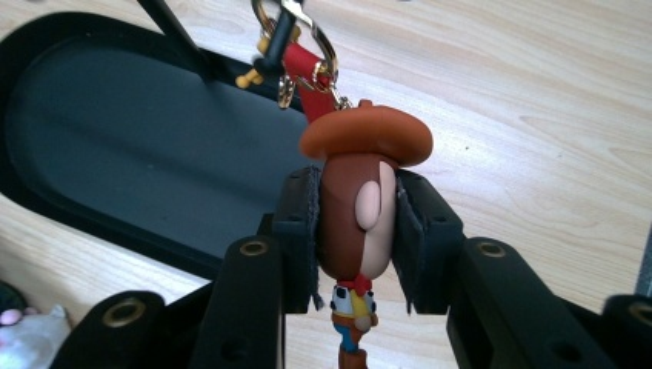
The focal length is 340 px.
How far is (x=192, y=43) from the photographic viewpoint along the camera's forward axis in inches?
8.85

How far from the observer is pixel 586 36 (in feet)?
0.904

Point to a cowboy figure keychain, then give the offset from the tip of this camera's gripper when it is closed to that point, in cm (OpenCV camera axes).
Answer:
(357, 208), offset (-0.1, 0.0, -2.6)

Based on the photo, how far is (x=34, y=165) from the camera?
26.7 cm

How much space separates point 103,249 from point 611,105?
1.391 feet

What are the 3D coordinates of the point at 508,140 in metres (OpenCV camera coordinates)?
(0.147, -0.035, 0.268)

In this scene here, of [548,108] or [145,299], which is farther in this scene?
[548,108]

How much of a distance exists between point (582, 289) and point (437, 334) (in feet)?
0.388

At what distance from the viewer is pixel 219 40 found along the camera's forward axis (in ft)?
0.903

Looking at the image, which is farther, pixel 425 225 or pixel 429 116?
pixel 429 116

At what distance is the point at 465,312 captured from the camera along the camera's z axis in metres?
0.069

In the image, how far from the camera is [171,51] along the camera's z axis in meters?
0.268

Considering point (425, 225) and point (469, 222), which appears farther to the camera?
point (469, 222)

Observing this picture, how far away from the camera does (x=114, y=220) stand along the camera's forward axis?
0.262 meters

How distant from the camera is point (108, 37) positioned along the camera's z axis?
0.272 meters

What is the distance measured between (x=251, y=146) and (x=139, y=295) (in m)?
0.212

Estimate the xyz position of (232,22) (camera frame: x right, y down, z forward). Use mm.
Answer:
(-77, -135, 276)

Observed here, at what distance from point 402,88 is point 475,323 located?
23.4 centimetres
